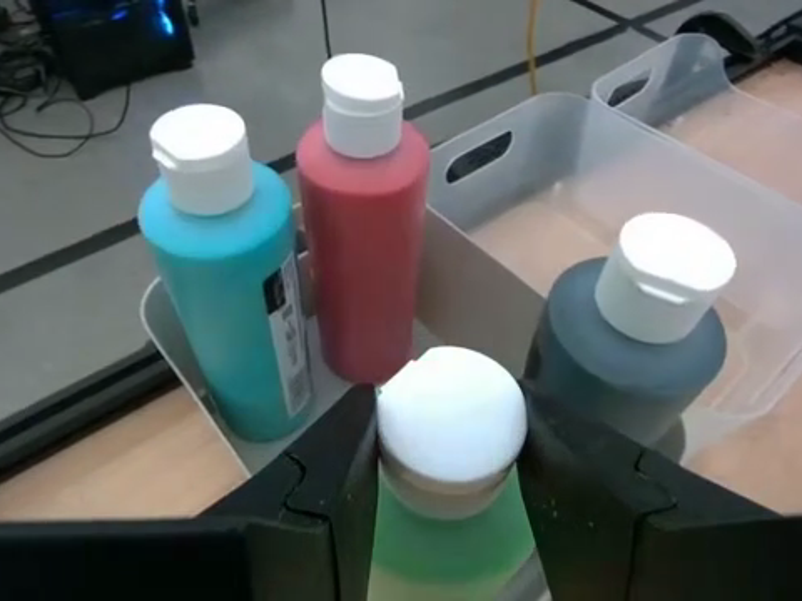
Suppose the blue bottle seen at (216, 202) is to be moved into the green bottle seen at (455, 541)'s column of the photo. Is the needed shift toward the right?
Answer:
yes
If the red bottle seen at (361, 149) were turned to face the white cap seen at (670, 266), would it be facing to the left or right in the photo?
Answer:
right
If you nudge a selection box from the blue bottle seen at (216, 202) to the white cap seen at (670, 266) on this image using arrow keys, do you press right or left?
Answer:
right
